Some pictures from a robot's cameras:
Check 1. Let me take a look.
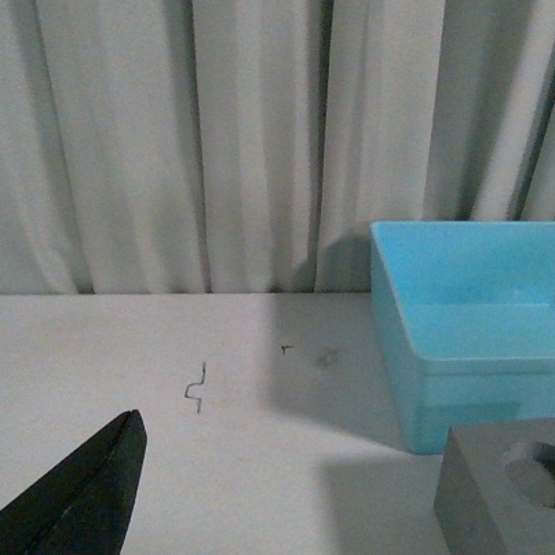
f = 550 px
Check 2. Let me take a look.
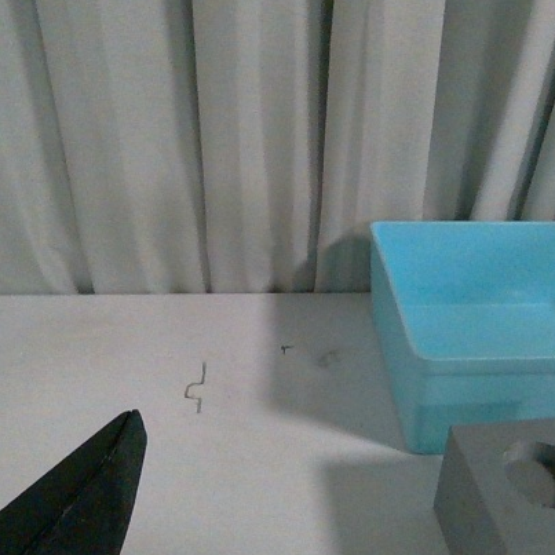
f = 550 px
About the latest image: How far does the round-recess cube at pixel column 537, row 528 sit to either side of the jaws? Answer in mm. 110 millimeters right, roughly.
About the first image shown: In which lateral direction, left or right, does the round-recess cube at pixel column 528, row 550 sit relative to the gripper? The round-recess cube at pixel column 528, row 550? right.
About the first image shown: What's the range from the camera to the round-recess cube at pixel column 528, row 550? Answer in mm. 273 millimeters or so.
